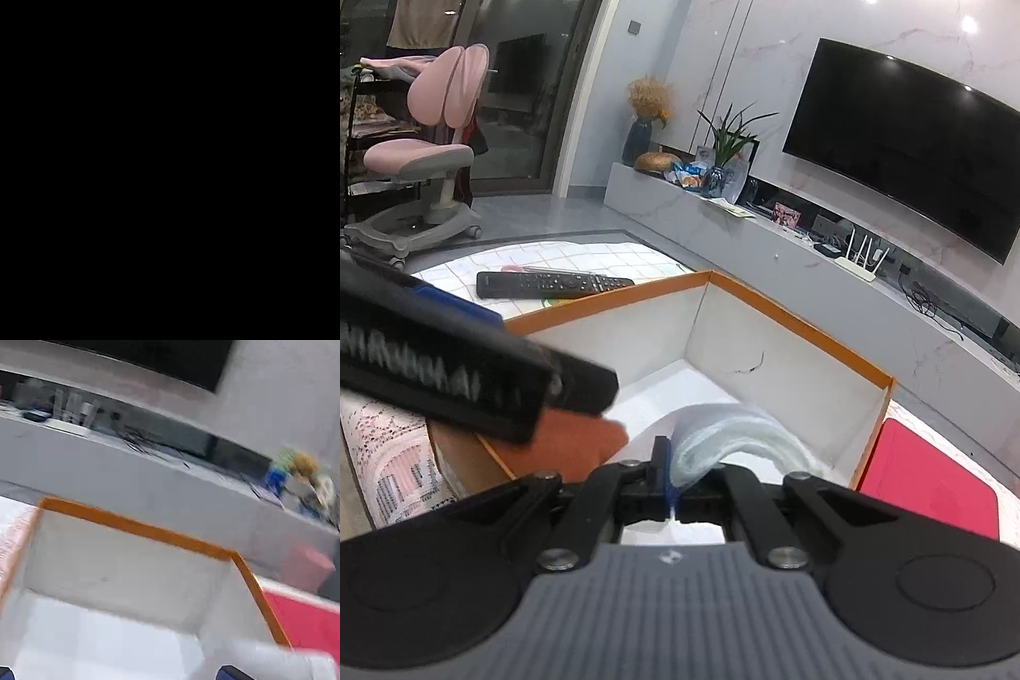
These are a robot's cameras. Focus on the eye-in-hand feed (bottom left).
Guess how far the mat located at (318, 628) is from the lens.
1) 32.9 cm
2) 16.1 cm
=> 1
100 cm: is the spot at pixel (218, 584) farther than that from the camera?
1) No
2) Yes
=> 1
Checking: how far is the box located at (136, 528) from the mat located at (318, 628)?
1) 12.1 cm
2) 20.0 cm
3) 33.1 cm
=> 2
From the camera, how far is the spot at pixel (102, 439)?
1) 173.8 cm
2) 315.4 cm
3) 52.8 cm
4) 95.8 cm
=> 1
What's the distance between the spot at pixel (102, 439) and the spot at pixel (318, 494)?
1) 77.7 cm
2) 113.6 cm
3) 53.1 cm
=> 2
How far away does the box located at (136, 528) sit from the point where this was shot?
1) 14.0 cm
2) 23.4 cm
3) 39.2 cm
4) 8.4 cm
=> 3
